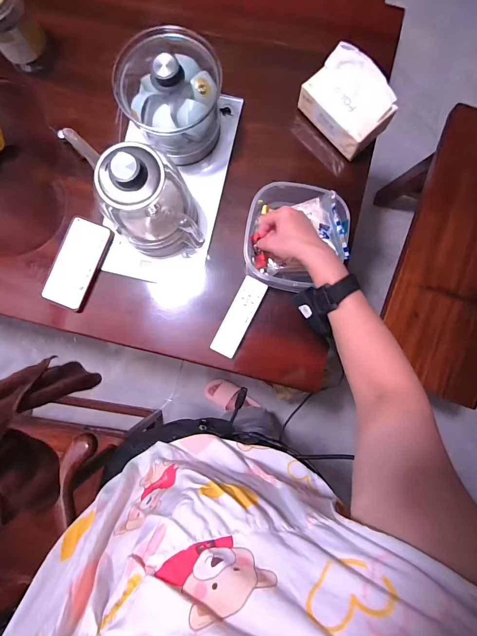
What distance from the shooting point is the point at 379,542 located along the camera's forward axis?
0.610ft

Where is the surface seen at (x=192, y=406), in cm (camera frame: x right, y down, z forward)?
(-19.1, 36.9, 129.7)

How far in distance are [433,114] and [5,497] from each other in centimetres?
185.0

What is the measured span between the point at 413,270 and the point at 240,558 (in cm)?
85.7

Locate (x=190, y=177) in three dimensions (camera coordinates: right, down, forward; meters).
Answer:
(-0.091, -0.262, 0.585)

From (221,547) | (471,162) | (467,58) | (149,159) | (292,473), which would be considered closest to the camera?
(221,547)

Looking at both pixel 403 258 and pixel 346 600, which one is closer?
pixel 346 600

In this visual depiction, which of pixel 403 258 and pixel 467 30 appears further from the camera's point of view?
pixel 467 30

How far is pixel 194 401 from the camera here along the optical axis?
1325mm

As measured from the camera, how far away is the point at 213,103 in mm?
493

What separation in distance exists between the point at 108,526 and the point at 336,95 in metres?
0.673

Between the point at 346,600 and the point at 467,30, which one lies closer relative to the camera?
the point at 346,600

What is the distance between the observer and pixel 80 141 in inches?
17.44

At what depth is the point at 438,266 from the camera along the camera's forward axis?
85.2cm

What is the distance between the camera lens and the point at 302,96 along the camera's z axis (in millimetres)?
544

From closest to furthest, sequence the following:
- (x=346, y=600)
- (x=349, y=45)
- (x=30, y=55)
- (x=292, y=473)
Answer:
(x=346, y=600)
(x=292, y=473)
(x=349, y=45)
(x=30, y=55)

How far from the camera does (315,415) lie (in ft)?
3.719

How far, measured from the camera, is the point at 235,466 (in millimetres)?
369

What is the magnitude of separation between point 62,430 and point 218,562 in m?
0.869

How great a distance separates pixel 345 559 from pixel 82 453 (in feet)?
2.024

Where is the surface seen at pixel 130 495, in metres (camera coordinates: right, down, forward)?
(-0.124, 0.203, 0.359)

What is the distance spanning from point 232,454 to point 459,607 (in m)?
0.265

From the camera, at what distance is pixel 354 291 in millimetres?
393
